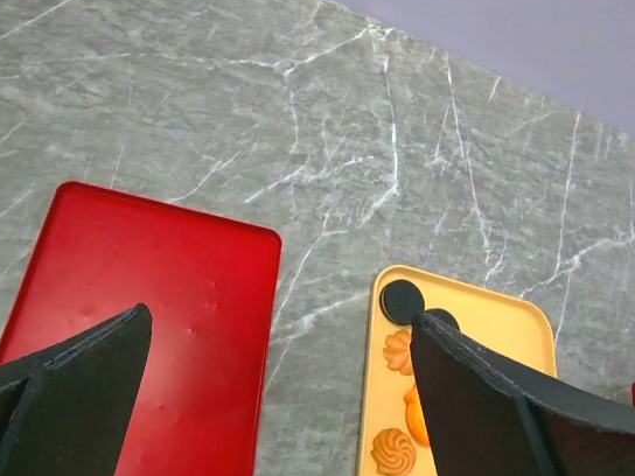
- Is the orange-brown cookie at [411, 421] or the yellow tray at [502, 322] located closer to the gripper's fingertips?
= orange-brown cookie
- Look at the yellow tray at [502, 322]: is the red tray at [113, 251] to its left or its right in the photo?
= left
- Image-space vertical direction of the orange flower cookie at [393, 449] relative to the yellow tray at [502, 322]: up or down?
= down
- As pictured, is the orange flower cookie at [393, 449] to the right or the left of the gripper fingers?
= right
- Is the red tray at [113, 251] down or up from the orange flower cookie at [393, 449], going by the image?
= up
